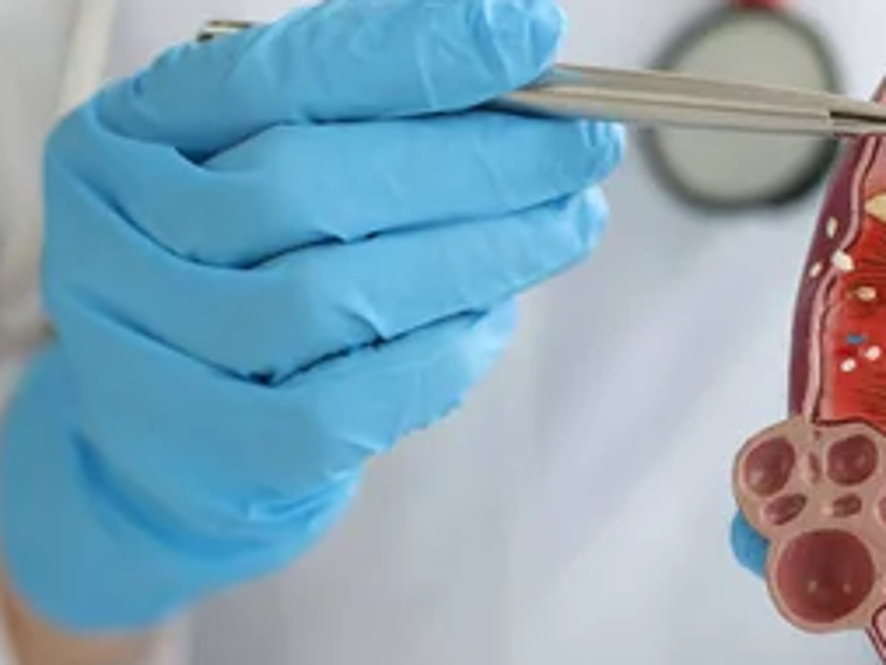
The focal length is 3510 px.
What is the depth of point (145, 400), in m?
0.740
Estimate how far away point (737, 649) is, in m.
0.774
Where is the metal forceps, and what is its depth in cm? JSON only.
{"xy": [681, 103], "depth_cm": 62.6}
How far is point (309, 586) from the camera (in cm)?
83.0
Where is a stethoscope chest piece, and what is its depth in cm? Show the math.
Location: (747, 152)
Edges: (726, 208), (768, 8)
Size in the image = √((768 - 726)² + (208 - 8)²) = 204 px
Physical size ≈ 3.9 cm
Distance = focal length · physical size / size in the image = 3510 · 3.9 / 204 = 67.1 cm
